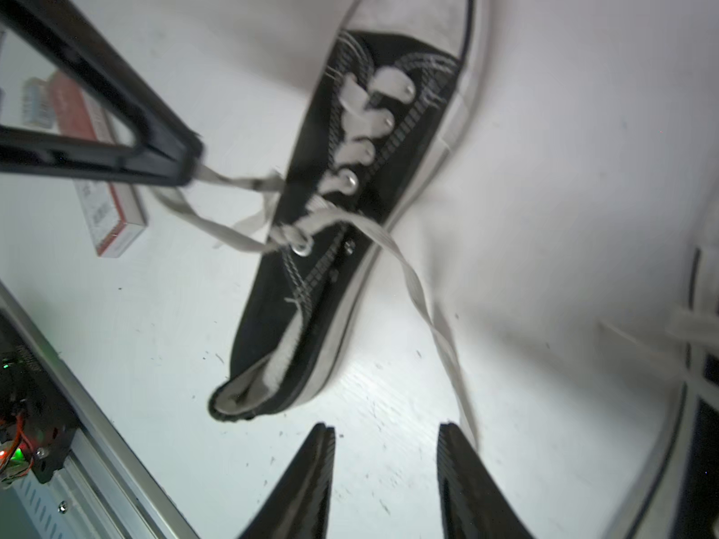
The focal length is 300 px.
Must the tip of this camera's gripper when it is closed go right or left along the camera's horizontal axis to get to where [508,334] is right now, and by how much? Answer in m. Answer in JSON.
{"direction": "right", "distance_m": 0.071}

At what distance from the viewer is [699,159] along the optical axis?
12.2 cm

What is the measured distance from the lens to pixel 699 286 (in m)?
0.11

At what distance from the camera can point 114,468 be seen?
0.909 feet

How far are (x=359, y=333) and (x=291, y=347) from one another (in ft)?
0.16

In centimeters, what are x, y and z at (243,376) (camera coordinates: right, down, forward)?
(-5.7, 4.9, 15.4)

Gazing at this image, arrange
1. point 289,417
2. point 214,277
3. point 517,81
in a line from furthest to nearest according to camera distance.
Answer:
point 214,277 → point 289,417 → point 517,81

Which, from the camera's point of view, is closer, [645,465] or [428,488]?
[645,465]

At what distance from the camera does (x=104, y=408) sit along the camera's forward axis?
28.7 cm

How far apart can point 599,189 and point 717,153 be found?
0.04 m

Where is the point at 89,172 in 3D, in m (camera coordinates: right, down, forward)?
(-0.078, -0.026, 0.093)

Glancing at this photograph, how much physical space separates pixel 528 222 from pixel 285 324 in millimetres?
134

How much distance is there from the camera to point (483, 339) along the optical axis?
157 mm

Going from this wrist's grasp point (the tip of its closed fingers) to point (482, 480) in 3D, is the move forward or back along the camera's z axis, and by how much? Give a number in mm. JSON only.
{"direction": "back", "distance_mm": 27}

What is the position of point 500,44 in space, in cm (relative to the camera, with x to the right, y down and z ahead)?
(7.5, -11.2, 15.6)

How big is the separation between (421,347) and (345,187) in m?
0.09

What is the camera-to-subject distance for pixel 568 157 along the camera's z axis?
0.14 metres

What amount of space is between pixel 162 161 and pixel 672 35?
215mm

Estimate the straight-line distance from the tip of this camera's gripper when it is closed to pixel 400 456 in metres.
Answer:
0.10

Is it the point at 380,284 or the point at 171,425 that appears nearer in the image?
the point at 380,284

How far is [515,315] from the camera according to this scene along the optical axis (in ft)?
0.49

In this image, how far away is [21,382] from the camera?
12.73 inches

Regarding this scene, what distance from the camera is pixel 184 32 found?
0.26m

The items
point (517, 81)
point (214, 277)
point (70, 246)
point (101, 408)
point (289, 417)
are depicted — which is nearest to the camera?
point (517, 81)

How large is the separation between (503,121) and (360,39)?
8.3cm

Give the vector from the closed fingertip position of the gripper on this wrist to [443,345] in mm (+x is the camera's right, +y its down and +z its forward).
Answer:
(40, -11, 70)

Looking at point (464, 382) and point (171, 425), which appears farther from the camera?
point (171, 425)
